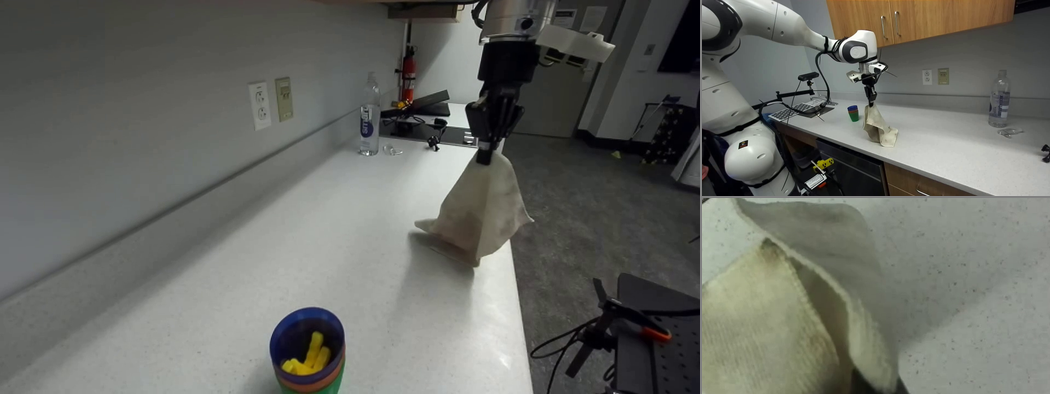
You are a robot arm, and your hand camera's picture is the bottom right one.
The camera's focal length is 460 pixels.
(1) which of the spot at pixel (954, 228) and the spot at pixel (864, 314) does the camera see from farther away
Solution: the spot at pixel (954, 228)
(2) Given 20 centimetres, is the spot at pixel (928, 369) nearer the camera than that? Answer yes or no.
Solution: no
(3) How far away from the viewer does the spot at pixel (823, 367) sit? A rough figure will do.
Solution: 17 centimetres
(4) Checking: how far is the spot at pixel (864, 314) from the spot at pixel (928, 369)? A rough figure will do.
Solution: 27 centimetres
(5) Estimate the real-world distance between the spot at pixel (823, 367) and the spot at pixel (909, 267). A rough figure will do.
Solution: 24 centimetres
(6) what depth is the spot at pixel (963, 324) at
A rough figure will do.
Solution: 42 centimetres
(7) distance camera the spot at pixel (909, 267)
A rough figure will do.
Solution: 40 centimetres
